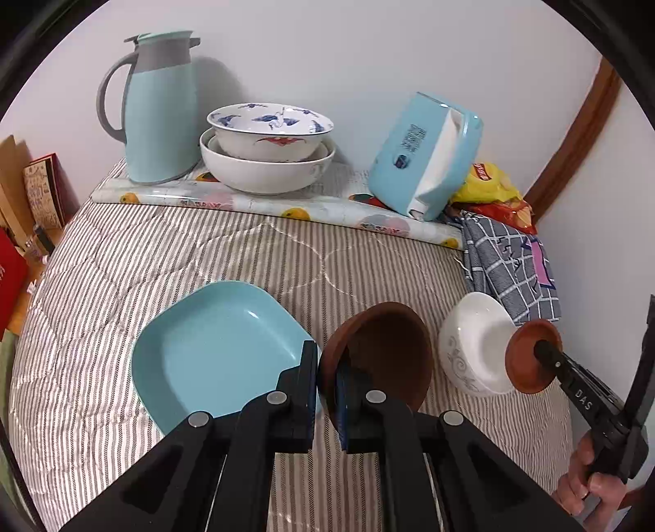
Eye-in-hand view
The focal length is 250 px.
**Let me know the depth of the white bowl @ [471, 344].**
Roughly 26.8 cm.

**I wonder if the point at [466, 279] is further away from the camera than the dark brown bowl @ [381, 352].**
Yes.

**Compare the depth of the point at [462, 219] and the pale green jug @ [160, 107]. Which is farther?**
The point at [462, 219].

**I'd like to know which is nearer the camera: the point at [235, 303] or the point at [403, 116].**
The point at [235, 303].

**Which one's further back, the light blue square plate @ [217, 352] or the point at [383, 163]?**
The point at [383, 163].

